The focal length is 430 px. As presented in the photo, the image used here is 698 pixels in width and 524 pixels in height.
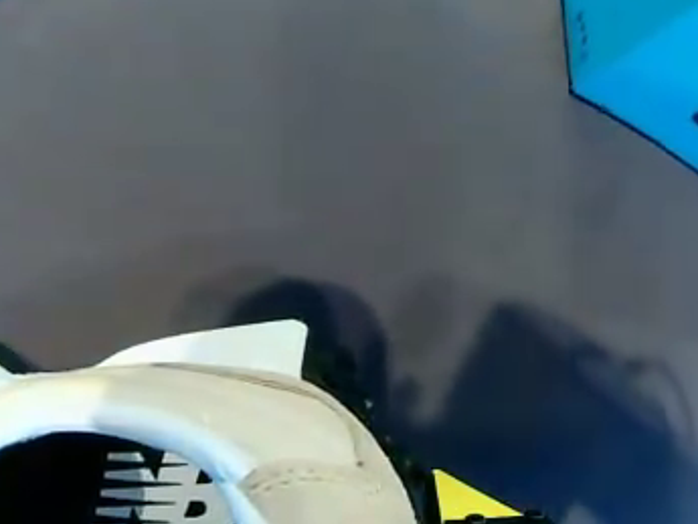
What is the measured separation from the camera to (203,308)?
17.4 cm

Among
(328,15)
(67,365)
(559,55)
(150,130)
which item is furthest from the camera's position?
(559,55)

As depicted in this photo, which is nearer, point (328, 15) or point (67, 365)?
point (67, 365)

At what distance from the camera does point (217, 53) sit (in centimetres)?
19.7

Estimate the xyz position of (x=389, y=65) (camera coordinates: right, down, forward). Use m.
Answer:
(0.019, -0.108, 0.215)

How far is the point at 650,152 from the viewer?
0.820 feet

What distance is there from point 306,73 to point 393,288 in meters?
0.118

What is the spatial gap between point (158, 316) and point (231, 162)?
2.96 inches

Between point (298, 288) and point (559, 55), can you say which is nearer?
point (298, 288)

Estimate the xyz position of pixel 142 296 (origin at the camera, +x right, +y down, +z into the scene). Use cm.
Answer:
(-9.0, 1.2, 16.9)

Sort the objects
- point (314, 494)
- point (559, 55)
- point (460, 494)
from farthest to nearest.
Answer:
point (559, 55), point (460, 494), point (314, 494)

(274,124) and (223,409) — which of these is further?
(274,124)

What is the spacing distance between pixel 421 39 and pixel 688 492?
36.8 centimetres

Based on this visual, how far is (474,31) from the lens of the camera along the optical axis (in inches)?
9.19

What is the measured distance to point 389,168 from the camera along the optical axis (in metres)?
0.202

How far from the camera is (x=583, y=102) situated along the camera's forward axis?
0.794 ft

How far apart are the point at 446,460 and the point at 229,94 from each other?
0.206 meters

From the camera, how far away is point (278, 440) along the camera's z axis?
70 mm

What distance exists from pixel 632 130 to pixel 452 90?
14.8cm

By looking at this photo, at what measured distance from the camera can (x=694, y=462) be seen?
0.696 feet

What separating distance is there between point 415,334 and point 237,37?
18.0 cm

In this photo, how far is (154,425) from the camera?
6.9 centimetres

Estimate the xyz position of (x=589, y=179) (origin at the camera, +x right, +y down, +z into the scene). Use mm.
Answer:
(145, -56, 229)
